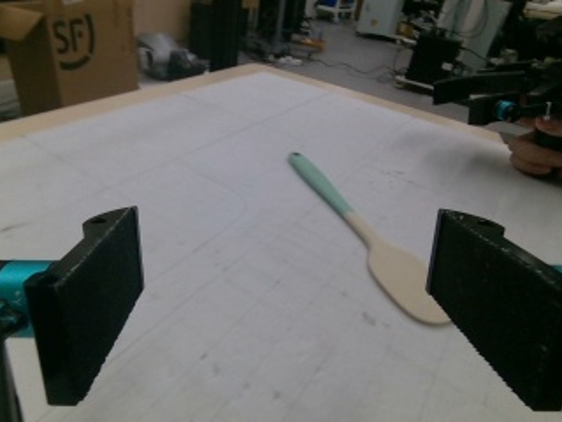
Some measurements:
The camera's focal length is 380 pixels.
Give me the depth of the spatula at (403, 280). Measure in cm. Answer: Roughly 25 centimetres
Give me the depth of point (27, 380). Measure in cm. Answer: Roughly 16 centimetres
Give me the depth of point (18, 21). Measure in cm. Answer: Roughly 136 centimetres
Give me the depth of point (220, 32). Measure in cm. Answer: Roughly 140 centimetres
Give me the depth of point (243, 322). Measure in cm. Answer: Roughly 21 centimetres
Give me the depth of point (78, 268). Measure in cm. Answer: Roughly 7 centimetres
